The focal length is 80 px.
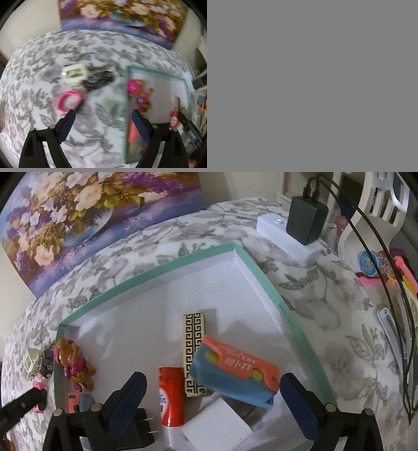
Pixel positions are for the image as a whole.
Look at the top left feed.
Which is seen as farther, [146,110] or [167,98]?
[167,98]

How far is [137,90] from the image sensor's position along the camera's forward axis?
0.507 feet

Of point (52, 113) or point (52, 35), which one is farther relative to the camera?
point (52, 35)

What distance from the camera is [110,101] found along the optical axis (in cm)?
18.2

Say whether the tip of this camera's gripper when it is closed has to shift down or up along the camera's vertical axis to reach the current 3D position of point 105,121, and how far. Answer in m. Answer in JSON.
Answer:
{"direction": "down", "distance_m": 0.038}

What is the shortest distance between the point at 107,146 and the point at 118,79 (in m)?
0.17

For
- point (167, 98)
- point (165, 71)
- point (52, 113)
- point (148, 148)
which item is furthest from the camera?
point (165, 71)

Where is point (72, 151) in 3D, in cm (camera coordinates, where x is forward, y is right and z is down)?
(13.3, -7.2, 14.7)

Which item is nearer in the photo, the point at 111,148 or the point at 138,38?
the point at 111,148

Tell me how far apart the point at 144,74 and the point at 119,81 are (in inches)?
3.27

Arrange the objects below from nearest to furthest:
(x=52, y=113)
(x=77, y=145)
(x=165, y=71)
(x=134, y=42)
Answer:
(x=77, y=145) → (x=52, y=113) → (x=165, y=71) → (x=134, y=42)

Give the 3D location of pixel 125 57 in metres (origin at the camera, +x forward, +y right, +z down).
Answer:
(0.226, 0.070, -0.097)

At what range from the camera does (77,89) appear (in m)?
0.19

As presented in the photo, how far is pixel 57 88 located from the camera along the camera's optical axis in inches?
7.29

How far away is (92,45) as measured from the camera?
0.24 meters

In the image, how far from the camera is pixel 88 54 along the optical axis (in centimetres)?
21.1

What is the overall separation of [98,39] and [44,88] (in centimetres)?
24.8

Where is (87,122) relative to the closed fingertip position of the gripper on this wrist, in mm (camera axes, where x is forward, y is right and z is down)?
(31, -35, 40)

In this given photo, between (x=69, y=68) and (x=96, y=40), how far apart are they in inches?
6.76

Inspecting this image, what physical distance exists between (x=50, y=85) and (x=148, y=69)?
27.3 centimetres

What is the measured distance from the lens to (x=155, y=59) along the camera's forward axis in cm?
24.2

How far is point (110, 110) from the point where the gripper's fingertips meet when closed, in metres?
0.05

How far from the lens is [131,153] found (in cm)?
13.6

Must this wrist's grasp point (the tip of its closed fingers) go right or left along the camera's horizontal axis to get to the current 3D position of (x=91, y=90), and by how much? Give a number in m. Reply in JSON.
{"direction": "left", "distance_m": 0.026}

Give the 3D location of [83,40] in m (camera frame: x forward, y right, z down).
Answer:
(0.251, -0.074, -0.178)

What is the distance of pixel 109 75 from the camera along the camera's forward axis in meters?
0.19

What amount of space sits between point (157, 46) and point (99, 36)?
0.930ft
